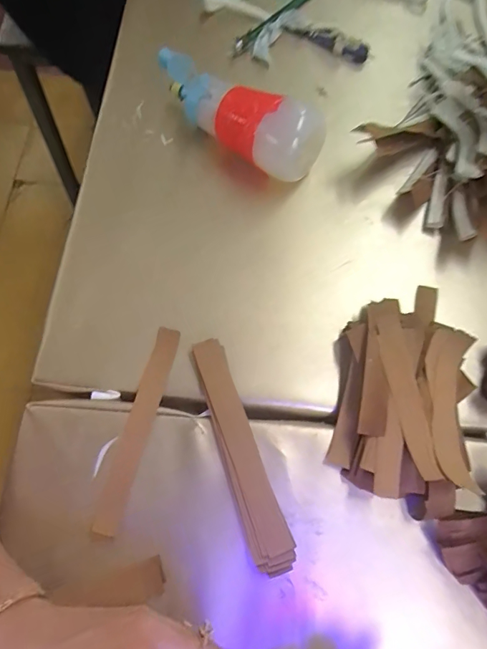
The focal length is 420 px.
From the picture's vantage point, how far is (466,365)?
0.352 meters

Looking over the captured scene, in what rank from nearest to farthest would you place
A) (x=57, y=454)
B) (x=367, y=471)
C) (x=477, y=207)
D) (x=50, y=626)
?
(x=50, y=626) → (x=367, y=471) → (x=57, y=454) → (x=477, y=207)

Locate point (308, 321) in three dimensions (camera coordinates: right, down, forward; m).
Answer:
(0.057, -0.002, 0.373)

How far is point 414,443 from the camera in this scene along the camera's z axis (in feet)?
0.977

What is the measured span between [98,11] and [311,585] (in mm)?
920

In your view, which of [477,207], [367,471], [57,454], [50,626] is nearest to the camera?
[50,626]

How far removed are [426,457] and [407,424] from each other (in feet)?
0.080

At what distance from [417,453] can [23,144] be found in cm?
122.5

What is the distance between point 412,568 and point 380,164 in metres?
0.346

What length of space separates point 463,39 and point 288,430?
0.399 meters

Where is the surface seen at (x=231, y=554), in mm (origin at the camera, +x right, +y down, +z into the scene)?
(-9, 167, 308)

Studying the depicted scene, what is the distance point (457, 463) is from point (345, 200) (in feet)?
0.796

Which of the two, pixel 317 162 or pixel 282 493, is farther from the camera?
pixel 317 162

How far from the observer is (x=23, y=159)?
1124mm

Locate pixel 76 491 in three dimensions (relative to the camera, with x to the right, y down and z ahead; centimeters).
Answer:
(-12.8, 12.8, 32.4)

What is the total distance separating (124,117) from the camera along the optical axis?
0.418 m

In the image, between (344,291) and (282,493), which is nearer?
(282,493)

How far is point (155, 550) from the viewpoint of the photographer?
1.020 ft

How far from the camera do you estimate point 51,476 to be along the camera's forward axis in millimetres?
326

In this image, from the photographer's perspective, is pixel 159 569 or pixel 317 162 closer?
pixel 159 569

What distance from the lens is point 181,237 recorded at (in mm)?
402

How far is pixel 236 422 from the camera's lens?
1.109ft

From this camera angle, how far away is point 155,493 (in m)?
0.325
